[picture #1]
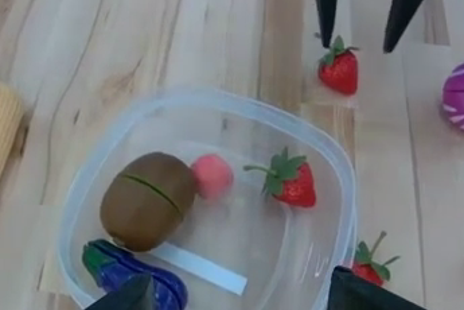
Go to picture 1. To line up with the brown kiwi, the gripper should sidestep left.
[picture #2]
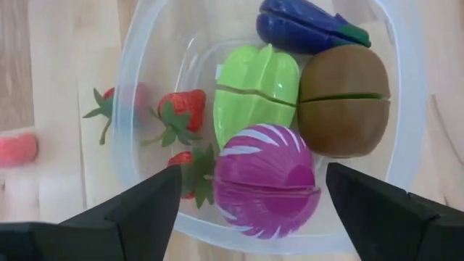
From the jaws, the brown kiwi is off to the right as seen in the photo.
